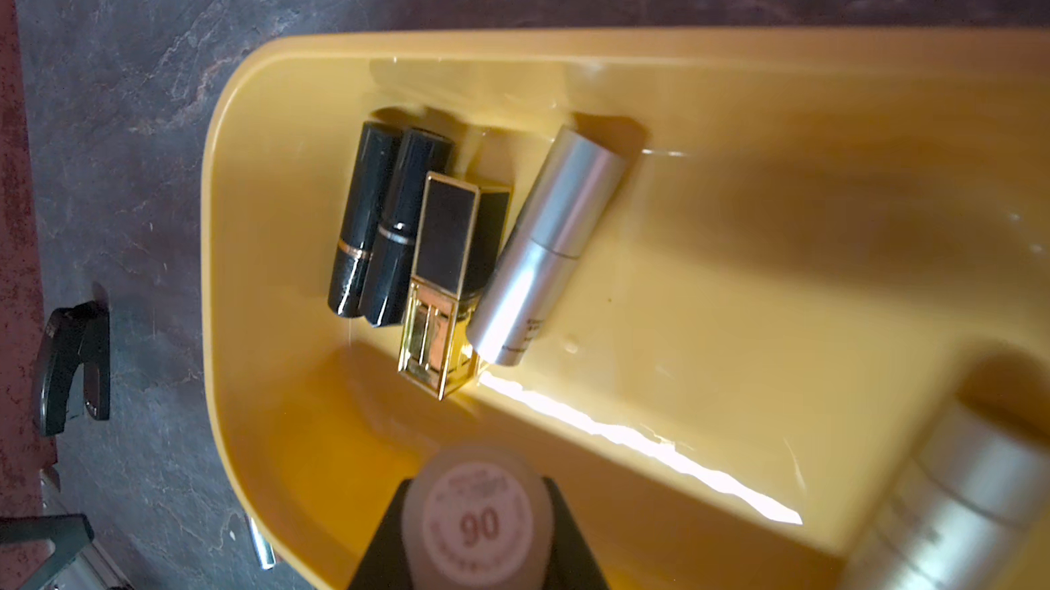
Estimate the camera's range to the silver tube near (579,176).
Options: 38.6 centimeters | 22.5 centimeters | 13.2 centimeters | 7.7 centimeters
13.2 centimeters
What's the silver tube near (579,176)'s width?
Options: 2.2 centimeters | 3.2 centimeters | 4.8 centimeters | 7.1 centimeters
2.2 centimeters
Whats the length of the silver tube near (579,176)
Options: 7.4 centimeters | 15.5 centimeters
7.4 centimeters
